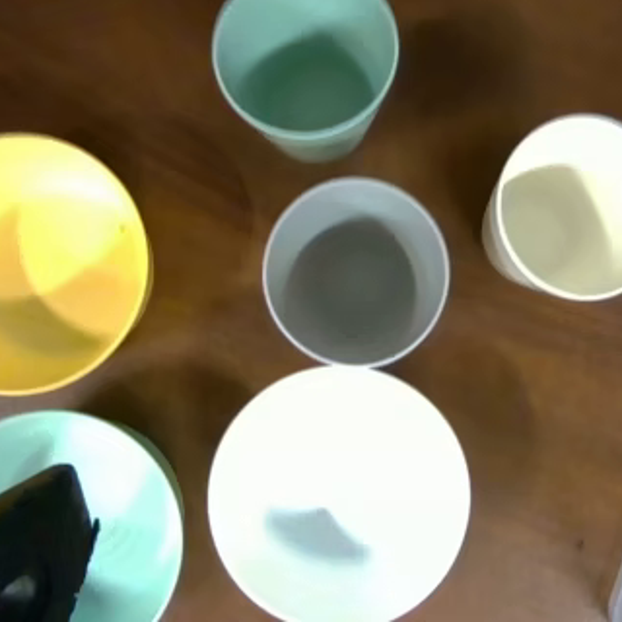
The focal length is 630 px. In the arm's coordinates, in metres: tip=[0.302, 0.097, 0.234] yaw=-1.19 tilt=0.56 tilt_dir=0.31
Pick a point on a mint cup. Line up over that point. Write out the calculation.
Mint cup: at (306, 32)
Where the gripper would land: (373, 388)
Gap right in the picture ~ -0.036 m
Gap up in the picture ~ 0.173 m
Picture right, in the arm's axes = (cos(yaw), sin(yaw)) = (cos(-1.19), sin(-1.19)) = (0.372, -0.928)
Picture up, in the arm's axes = (-sin(yaw), cos(yaw)) = (0.928, 0.372)
Move = gap right * picture right + gap up * picture up = -0.036 * (0.372, -0.928) + 0.173 * (0.928, 0.372) = (0.147, 0.098) m
Goal = tip + move = (0.302, 0.097) + (0.147, 0.098) = (0.449, 0.195) m
Length of the move = sqrt(0.147**2 + 0.098**2) = 0.177 m
Lined up before the move (within 0.02 m)? 0.177 >= 0.02, so no
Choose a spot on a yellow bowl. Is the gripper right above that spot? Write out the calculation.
Yellow bowl: at (16, 280)
Where the gripper would land: (373, 388)
Gap right in the picture ~ -0.188 m
Gap up in the picture ~ 0.050 m
Picture right, in the arm's axes = (cos(yaw), sin(yaw)) = (cos(-1.19), sin(-1.19)) = (0.372, -0.928)
Picture up, in the arm's axes = (-sin(yaw), cos(yaw)) = (0.928, 0.372)
Move = gap right * picture right + gap up * picture up = -0.188 * (0.372, -0.928) + 0.050 * (0.928, 0.372) = (-0.024, 0.193) m
Goal = tip + move = (0.302, 0.097) + (-0.024, 0.193) = (0.278, 0.290) m
Length of the move = sqrt((-0.024)**2 + 0.193**2) = 0.194 m
Lined up (within 0.02 m)? 0.194 >= 0.02, so no
